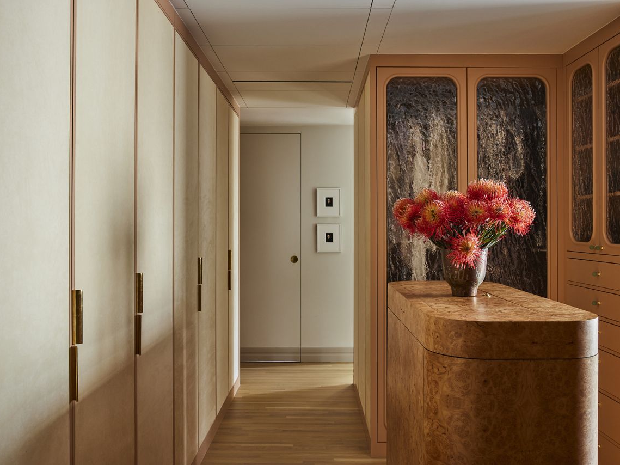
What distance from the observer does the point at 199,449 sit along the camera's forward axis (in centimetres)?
292

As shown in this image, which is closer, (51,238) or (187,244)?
(51,238)

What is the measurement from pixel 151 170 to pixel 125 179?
285 millimetres

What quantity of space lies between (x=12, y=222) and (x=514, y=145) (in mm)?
2823

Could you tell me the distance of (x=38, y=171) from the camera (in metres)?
1.21

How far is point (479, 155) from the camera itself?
3.08 m

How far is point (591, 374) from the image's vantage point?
1369 millimetres

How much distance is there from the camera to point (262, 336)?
207 inches

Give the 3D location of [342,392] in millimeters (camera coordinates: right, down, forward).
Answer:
(274, 1362, 4199)

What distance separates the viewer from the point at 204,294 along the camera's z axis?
3044 mm

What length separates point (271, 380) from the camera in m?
4.55

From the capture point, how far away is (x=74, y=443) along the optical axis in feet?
4.53

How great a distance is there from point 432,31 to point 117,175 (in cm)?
190

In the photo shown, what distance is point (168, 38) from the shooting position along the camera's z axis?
2.31 m

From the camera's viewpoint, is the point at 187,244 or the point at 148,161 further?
the point at 187,244

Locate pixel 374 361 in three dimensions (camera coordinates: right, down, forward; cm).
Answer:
(40, 80, 307)

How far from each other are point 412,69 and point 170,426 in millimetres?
2432

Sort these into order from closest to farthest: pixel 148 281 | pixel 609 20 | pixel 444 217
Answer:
pixel 444 217 < pixel 148 281 < pixel 609 20

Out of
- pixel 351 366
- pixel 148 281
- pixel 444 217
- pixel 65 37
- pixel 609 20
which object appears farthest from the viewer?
pixel 351 366

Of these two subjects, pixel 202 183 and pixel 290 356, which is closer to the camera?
pixel 202 183

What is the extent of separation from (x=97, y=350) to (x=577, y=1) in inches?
101

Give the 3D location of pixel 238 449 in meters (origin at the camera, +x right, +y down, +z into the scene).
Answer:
(-0.45, 1.38, 3.15)

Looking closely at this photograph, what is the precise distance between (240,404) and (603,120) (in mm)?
3181
